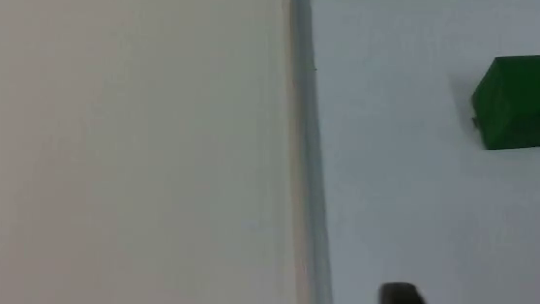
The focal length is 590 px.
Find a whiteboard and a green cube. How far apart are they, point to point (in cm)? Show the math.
Whiteboard: at (491, 229), depth ≈ 41.2 cm
Green cube: at (525, 99), depth ≈ 40.4 cm
Gap in the image plane ≈ 9.2 cm
Depth gap = 41.2 - 40.4 = 0.8 cm
Distance = √(gap in the image plane² + depth gap²) = √(9.2² + 0.8²) = 9.2 cm
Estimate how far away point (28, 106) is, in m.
0.426
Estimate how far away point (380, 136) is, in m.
0.443
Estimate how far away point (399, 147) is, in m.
0.439
